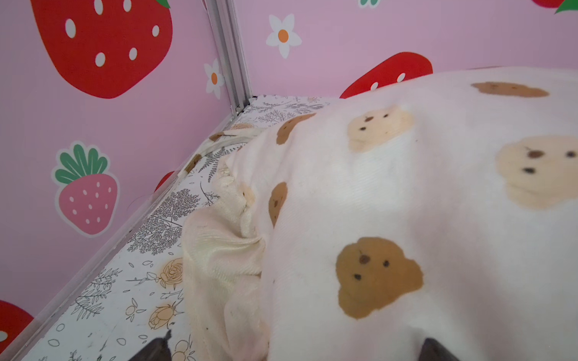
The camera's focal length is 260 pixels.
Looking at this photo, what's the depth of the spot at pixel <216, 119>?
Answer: 488 mm
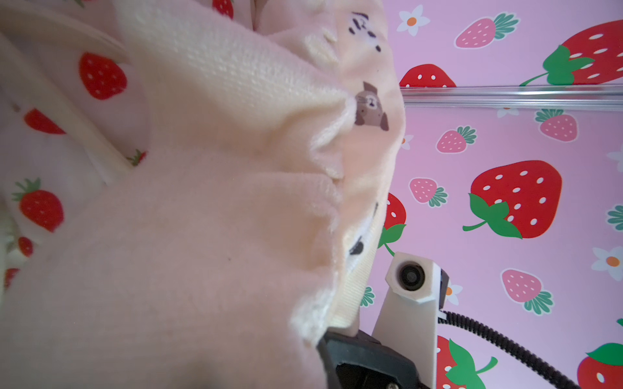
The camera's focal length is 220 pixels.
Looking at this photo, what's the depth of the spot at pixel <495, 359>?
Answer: 459 mm
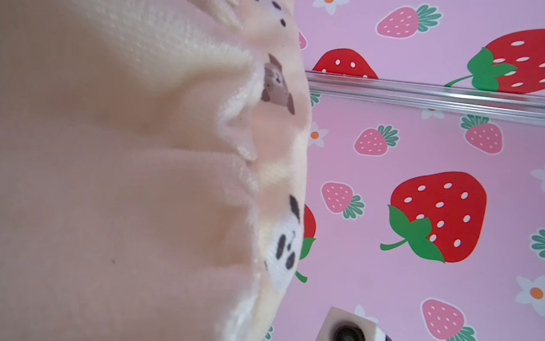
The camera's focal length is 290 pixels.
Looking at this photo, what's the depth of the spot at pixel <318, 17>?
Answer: 583 mm
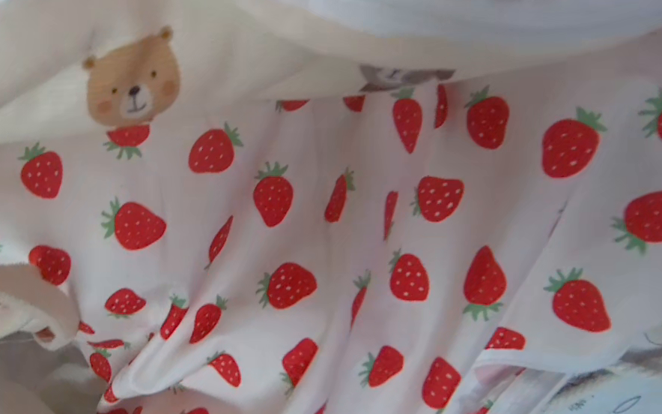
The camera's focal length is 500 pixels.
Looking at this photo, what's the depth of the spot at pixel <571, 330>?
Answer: 214 mm
